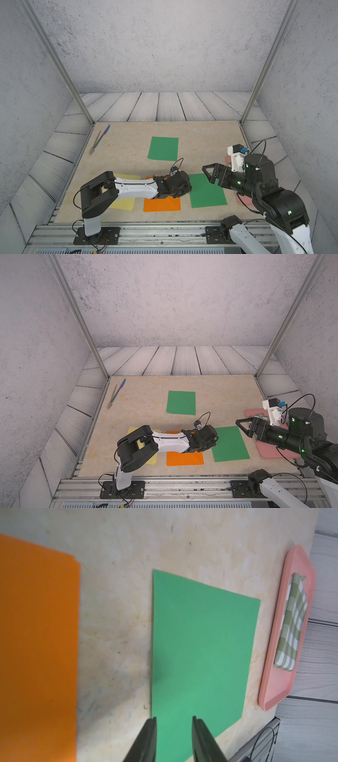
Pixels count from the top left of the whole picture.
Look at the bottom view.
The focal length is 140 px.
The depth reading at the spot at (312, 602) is 15.2 inches.
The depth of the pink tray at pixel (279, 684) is 13.2 inches.
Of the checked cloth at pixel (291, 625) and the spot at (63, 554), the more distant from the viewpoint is the checked cloth at pixel (291, 625).
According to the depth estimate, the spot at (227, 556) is 6.1 inches from the camera.
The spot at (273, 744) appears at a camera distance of 15.8 inches.
